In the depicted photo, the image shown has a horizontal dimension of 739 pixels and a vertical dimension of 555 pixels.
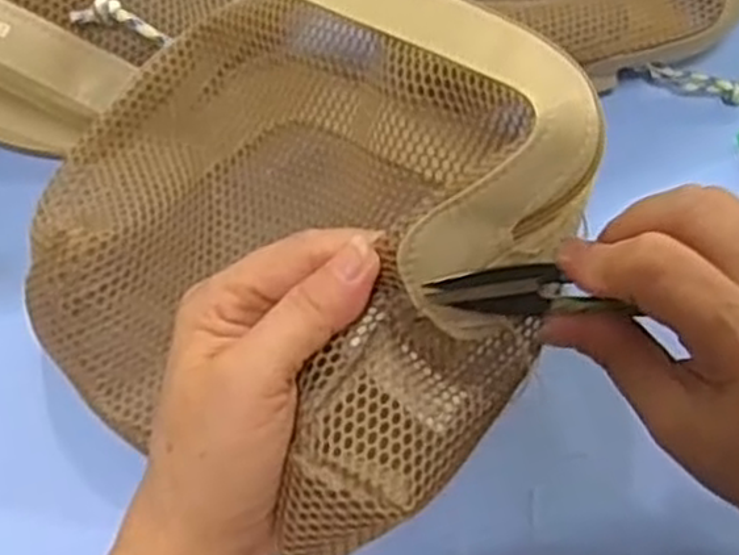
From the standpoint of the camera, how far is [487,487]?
1.166ft

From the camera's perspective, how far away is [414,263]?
0.298 meters

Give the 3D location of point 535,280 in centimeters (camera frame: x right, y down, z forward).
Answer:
(5.5, 0.0, 30.2)

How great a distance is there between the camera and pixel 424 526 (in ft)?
1.151

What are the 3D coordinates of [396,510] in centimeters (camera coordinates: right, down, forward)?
(0.9, 6.7, 28.7)

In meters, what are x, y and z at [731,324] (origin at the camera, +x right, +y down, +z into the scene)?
(0.102, 0.013, 0.257)

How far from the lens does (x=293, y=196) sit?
0.364 meters

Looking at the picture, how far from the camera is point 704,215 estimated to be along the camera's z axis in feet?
0.889

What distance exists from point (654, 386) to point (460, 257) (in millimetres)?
73

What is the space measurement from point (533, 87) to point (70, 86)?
0.196m

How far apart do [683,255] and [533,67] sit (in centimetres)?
7.5

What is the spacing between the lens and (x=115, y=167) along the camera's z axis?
361mm

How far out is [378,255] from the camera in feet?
0.981

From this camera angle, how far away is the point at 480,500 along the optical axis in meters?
0.353

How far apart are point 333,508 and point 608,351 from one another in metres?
0.098

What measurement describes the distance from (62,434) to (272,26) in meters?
0.171

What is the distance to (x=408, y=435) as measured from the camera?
29.0 cm
